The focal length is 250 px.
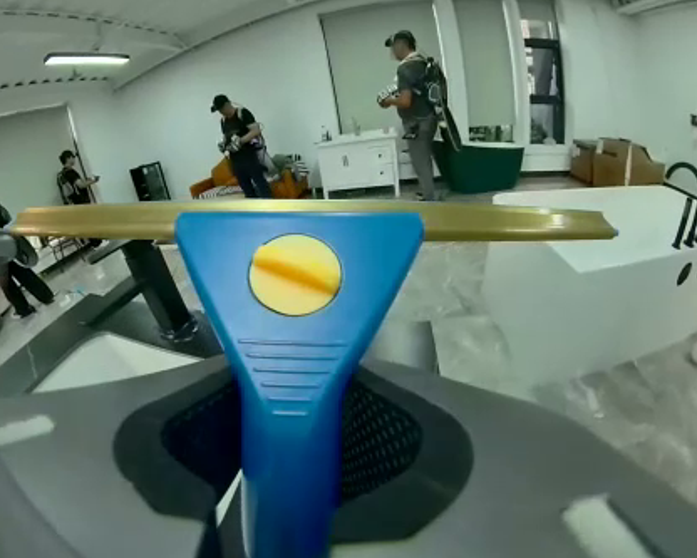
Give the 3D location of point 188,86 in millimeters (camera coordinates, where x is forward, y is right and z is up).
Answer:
(2807, -2489, 3057)

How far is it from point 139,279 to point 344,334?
0.37 m

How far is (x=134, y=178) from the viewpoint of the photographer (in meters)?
3.51

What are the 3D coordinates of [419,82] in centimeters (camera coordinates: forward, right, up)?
(180.3, 68.9, 163.9)

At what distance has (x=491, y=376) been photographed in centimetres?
108.0

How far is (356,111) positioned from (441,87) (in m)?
1.56

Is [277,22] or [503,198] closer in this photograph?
[503,198]

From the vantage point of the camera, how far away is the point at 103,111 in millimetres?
2664

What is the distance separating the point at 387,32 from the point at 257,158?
8.097 feet

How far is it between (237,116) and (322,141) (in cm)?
112.6

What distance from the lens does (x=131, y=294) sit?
0.908 ft

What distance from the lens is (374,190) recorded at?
341.7 centimetres

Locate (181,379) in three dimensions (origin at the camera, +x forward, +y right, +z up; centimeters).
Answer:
(6.5, -4.8, -3.2)

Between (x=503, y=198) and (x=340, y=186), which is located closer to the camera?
(x=503, y=198)

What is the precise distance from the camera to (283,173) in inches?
116.03

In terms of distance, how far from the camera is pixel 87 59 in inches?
48.31

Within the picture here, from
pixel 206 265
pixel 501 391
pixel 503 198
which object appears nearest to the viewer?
pixel 206 265

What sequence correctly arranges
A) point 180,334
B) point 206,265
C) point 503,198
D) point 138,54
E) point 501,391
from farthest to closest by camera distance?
point 138,54 > point 503,198 > point 501,391 > point 180,334 > point 206,265

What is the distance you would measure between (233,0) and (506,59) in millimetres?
3697

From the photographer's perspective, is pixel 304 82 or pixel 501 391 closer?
pixel 501 391

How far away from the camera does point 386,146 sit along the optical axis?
2808 mm

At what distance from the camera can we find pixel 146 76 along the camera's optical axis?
104.18 inches

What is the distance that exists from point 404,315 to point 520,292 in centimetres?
60.2
